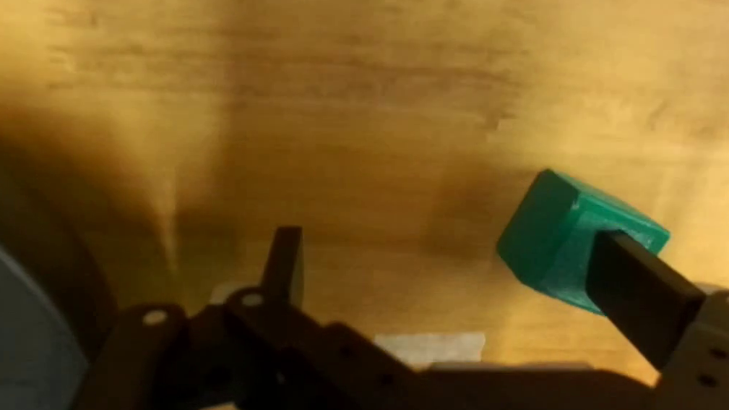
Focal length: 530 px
[request] Tell me the distance between the pale tape strip at column 430, row 348 and the spot at pixel column 162, row 100. I need it in centimetres. A rough figure will do. Leave out the unit.
[reply] 12
[request] Distance from the spot at pixel column 526, row 369 to the spot at pixel column 670, row 246 in centimetres? A rough figure will do. Leave out the unit.
[reply] 12
[request] Is the spot at pixel column 555, row 397 nearer the camera than the pale tape strip at column 430, row 348 is? Yes or no?
[reply] Yes.
[request] The spot at pixel column 526, row 369 is how far from the camera in centimetres? A rough figure will do. Leave out the unit.
[reply] 10
[request] What's the depth of the spot at pixel column 71, row 294 in this frame in centimetres? A rough figure will do. Leave out the unit.
[reply] 10
[request] how far away is the spot at pixel column 555, row 397 from the spot at pixel column 503, row 215
I need it in centimetres. A rough figure will do. Leave out the unit.
[reply] 9
[request] Depth of the spot at pixel column 670, row 246 from the viewer in centimetres? A rough figure will do. Leave out the unit.
[reply] 19
